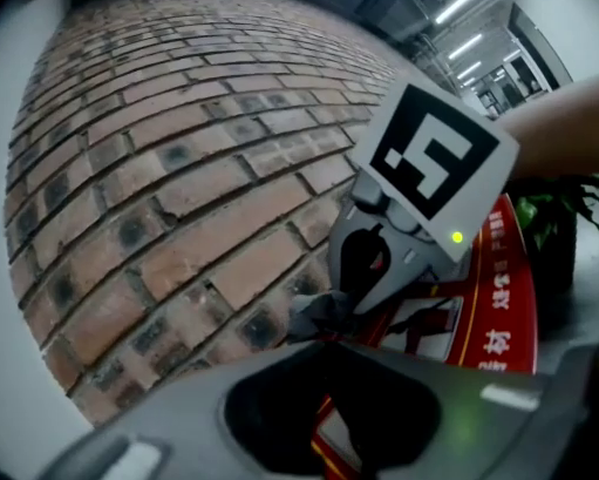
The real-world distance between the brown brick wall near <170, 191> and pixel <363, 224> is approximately 0.216 m.
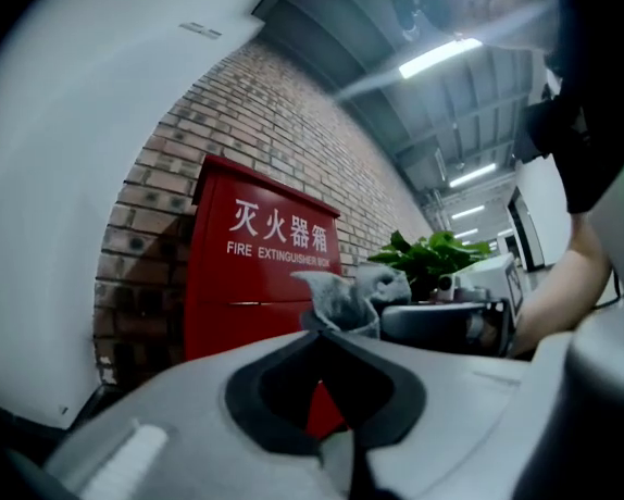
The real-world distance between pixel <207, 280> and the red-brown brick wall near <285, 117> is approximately 0.957 m.
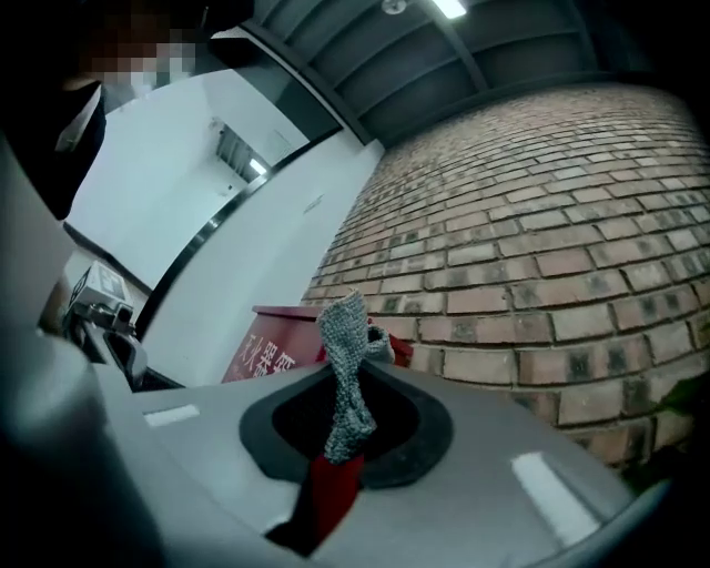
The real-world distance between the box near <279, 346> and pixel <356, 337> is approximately 0.187 m.
